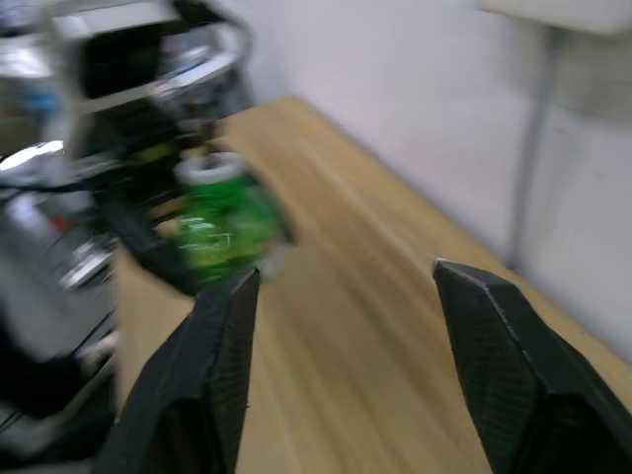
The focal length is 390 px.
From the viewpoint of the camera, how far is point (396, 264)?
29.5 centimetres

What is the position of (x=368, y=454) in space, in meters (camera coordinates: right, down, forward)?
(0.029, 0.119, 0.207)

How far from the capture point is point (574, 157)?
21.3cm

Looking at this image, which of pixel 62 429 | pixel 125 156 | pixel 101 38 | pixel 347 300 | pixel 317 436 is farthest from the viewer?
pixel 62 429

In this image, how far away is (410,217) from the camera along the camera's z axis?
1.069 ft

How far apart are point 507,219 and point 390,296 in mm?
106

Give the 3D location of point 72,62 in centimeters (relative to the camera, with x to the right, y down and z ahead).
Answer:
(-8.9, -6.2, 13.9)

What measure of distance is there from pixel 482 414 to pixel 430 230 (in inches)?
9.58

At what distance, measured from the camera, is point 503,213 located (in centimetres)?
28.8

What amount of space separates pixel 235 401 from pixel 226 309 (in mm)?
18

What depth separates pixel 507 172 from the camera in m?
0.266

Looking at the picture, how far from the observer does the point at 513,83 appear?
0.750 feet

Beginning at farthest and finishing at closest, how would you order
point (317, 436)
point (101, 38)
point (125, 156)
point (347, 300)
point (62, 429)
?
point (62, 429) > point (347, 300) > point (317, 436) > point (125, 156) > point (101, 38)

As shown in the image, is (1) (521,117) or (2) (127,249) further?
(1) (521,117)

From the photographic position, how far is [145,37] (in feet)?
0.471

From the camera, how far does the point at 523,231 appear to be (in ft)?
0.906

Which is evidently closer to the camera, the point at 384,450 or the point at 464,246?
the point at 384,450

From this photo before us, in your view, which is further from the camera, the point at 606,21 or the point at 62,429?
the point at 62,429

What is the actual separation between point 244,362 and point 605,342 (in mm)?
266

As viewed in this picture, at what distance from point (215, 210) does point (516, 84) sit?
0.191 metres

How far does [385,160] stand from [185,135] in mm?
294

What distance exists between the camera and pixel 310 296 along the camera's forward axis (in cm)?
28.8

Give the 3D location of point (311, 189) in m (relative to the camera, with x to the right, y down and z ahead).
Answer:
(-0.004, -0.045, 0.387)
